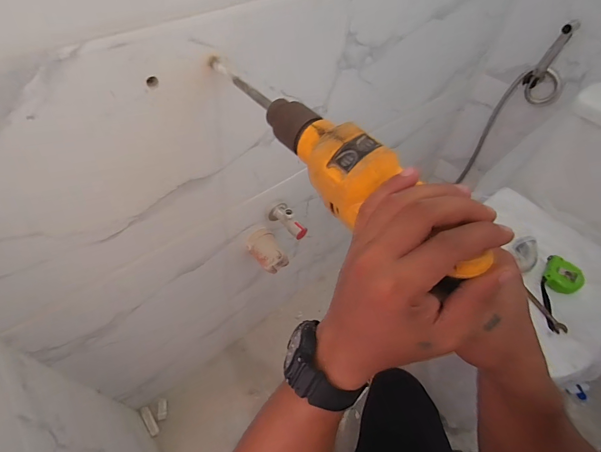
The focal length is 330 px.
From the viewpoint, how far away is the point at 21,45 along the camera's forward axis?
0.271 metres

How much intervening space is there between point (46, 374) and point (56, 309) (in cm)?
12.2

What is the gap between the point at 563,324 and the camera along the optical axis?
1.976ft

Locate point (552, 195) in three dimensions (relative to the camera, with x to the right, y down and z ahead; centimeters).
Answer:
(57.8, -6.8, 74.8)

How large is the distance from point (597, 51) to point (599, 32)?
0.038 m

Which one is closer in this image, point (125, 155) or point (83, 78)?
point (83, 78)

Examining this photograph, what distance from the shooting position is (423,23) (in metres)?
0.614

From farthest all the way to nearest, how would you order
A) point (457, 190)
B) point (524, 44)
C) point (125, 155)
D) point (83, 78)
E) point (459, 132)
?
point (459, 132) → point (524, 44) → point (125, 155) → point (83, 78) → point (457, 190)

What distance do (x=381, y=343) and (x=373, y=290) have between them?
0.040m

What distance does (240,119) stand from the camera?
459 mm

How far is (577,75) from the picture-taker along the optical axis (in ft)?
2.613

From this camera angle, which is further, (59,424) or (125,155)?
(59,424)

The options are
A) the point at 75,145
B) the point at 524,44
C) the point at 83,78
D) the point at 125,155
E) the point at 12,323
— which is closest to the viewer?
the point at 83,78

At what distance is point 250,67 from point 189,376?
2.623ft

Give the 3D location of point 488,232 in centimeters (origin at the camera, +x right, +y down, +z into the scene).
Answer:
(11.2, 0.4, 19.5)

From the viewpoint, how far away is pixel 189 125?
1.377ft

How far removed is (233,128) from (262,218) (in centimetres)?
22.6

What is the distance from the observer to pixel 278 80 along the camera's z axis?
46.9 centimetres

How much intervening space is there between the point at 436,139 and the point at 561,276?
52.2cm

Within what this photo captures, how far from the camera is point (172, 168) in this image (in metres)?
0.438

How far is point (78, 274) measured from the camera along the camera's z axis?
1.437 ft

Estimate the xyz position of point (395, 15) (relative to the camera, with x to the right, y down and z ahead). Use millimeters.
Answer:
(154, -339, 540)

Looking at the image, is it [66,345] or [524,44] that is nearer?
[66,345]
